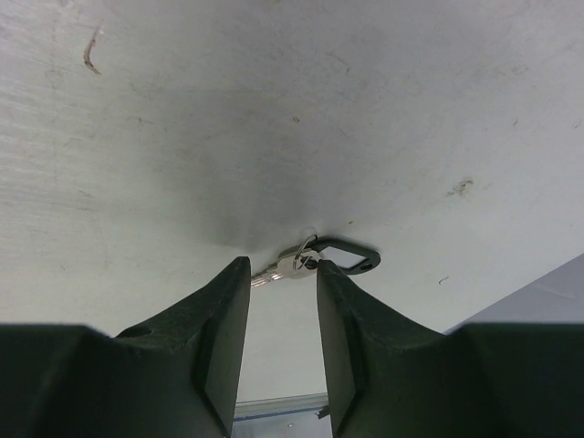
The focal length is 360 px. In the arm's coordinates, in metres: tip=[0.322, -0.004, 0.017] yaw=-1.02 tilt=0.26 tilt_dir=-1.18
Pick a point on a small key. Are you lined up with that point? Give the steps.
Small key: at (280, 269)
Spot straight below the gripper: (276, 241)
Offset right in the picture ≈ 0.001 m
Offset up in the picture ≈ -0.022 m
Picture right, in the arm's axes = (cos(yaw), sin(yaw)) = (cos(-1.02), sin(-1.02)) = (0.523, -0.852)
Picture up, in the arm's axes = (-sin(yaw), cos(yaw)) = (0.852, 0.523)
Move = offset right * picture right + offset up * picture up = 0.001 * (0.523, -0.852) + (-0.022) * (0.852, 0.523) = (-0.018, -0.012) m
Target = tip + move = (0.322, -0.004) + (-0.018, -0.012) = (0.304, -0.016) m
Distance to move = sqrt((-0.018)^2 + (-0.012)^2) = 0.022 m
Lined up (within 0.02 m)? 0.022 >= 0.02, so no
